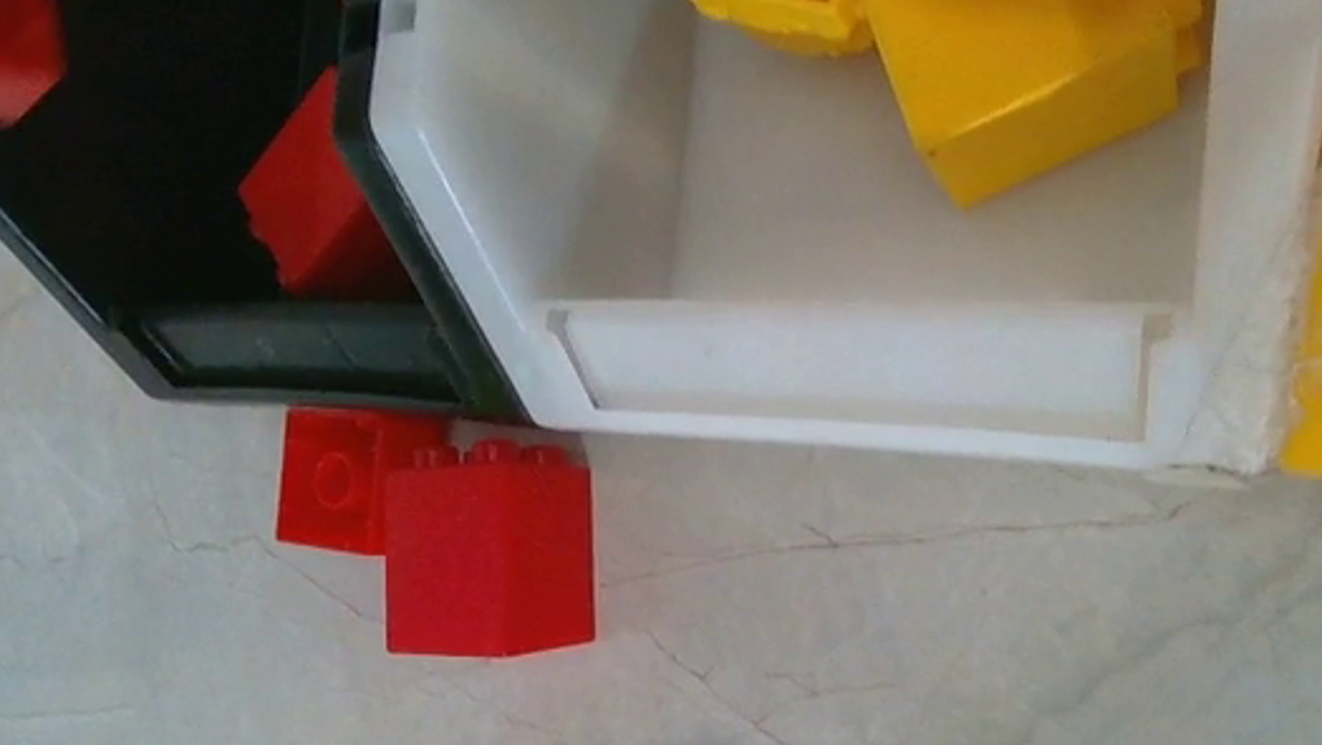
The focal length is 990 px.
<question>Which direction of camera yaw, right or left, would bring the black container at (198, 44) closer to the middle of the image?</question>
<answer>left</answer>
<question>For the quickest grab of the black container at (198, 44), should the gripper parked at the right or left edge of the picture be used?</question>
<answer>left</answer>
